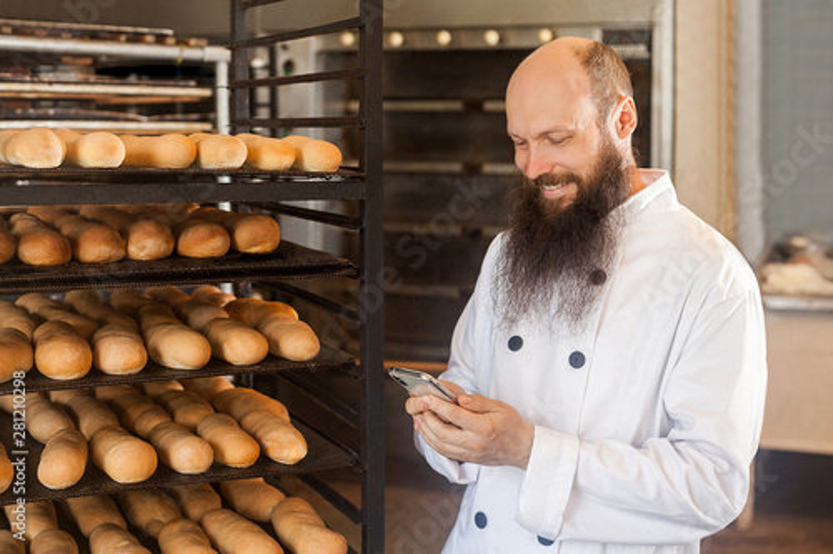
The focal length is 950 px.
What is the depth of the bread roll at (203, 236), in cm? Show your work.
Opposite edges: (175, 239), (230, 239)
Physical span ≈ 9.6 cm
Apparent span = 230 - 175 = 55 px
Distance from the camera = focal length * physical span / apparent span = 950 * 9.6 / 55 = 165.8 cm
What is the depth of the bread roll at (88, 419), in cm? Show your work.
Opposite edges: (63, 401), (120, 427)
Physical span ≈ 11.6 cm
Apparent span = sqrt((120 - 63)^2 + (427 - 401)^2) = 63 px
Distance from the camera = focal length * physical span / apparent span = 950 * 11.6 / 63 = 174.9 cm
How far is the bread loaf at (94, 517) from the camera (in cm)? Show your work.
Opposite edges: (62, 502), (126, 527)
Physical span ≈ 12.4 cm
Apparent span = sqrt((126 - 62)^2 + (527 - 502)^2) = 69 px
Distance from the camera = focal length * physical span / apparent span = 950 * 12.4 / 69 = 170.7 cm
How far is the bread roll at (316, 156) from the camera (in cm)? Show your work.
Opposite edges: (283, 140), (341, 152)
Physical span ≈ 10.1 cm
Apparent span = sqrt((341 - 283)^2 + (152 - 140)^2) = 59 px
Distance from the camera = focal length * physical span / apparent span = 950 * 10.1 / 59 = 162.6 cm
